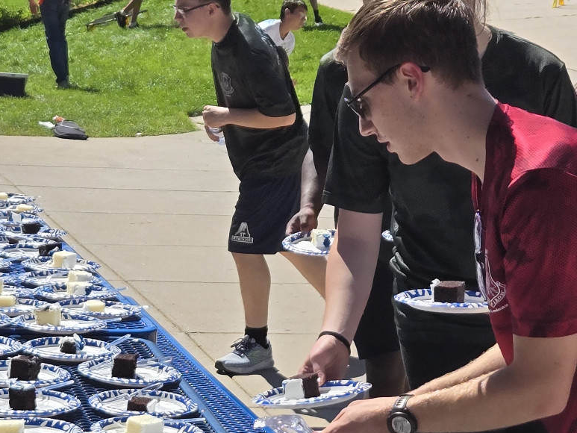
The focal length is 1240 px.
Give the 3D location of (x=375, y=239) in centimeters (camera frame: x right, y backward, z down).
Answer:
(25, -357, 7)

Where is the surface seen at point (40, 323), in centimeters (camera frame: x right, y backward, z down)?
(-81, -408, 35)

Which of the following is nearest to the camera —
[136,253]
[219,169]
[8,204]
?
[8,204]

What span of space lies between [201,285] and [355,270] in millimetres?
5309

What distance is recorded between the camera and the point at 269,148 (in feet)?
23.0

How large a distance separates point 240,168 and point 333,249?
3600mm

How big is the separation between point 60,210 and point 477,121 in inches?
347

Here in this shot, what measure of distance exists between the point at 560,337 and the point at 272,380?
4.79m

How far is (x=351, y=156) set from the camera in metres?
3.68

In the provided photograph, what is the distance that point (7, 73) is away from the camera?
17505 millimetres

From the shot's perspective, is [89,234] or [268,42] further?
[89,234]

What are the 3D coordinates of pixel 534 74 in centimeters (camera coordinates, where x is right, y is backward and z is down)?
(68, -346, -39)

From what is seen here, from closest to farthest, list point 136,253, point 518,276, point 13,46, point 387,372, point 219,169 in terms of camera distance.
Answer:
1. point 518,276
2. point 387,372
3. point 136,253
4. point 219,169
5. point 13,46

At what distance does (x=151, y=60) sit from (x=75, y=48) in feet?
7.78

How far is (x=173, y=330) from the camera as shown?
761cm

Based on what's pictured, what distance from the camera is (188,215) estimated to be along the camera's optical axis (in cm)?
1088

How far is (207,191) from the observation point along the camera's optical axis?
11.9 m

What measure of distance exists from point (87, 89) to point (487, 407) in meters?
16.8

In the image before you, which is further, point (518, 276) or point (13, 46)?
point (13, 46)

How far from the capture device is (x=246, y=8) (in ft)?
74.3

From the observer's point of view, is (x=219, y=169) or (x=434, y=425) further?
(x=219, y=169)

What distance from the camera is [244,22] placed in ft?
23.0

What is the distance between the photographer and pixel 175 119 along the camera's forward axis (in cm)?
1595
